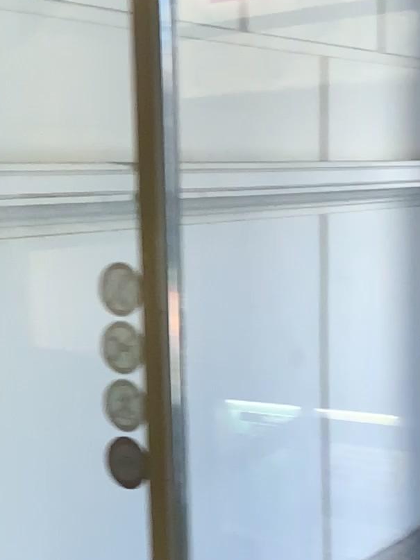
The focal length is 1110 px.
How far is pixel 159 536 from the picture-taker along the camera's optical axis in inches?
74.4

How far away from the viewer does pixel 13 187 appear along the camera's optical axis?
2649 mm

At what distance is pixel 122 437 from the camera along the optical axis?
2.04 m

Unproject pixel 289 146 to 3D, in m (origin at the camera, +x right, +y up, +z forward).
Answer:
(0.27, 0.45, 3.83)

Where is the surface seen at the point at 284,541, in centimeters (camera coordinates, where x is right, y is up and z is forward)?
(26, -92, 388)

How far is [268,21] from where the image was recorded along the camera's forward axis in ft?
12.0

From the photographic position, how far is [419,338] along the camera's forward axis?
4719 millimetres

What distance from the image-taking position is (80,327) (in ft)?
9.60

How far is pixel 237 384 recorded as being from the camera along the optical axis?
358 centimetres

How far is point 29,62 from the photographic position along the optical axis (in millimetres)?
2773

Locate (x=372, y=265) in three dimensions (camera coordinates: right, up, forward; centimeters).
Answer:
(63, 5, 437)

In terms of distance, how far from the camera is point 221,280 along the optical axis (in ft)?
11.4
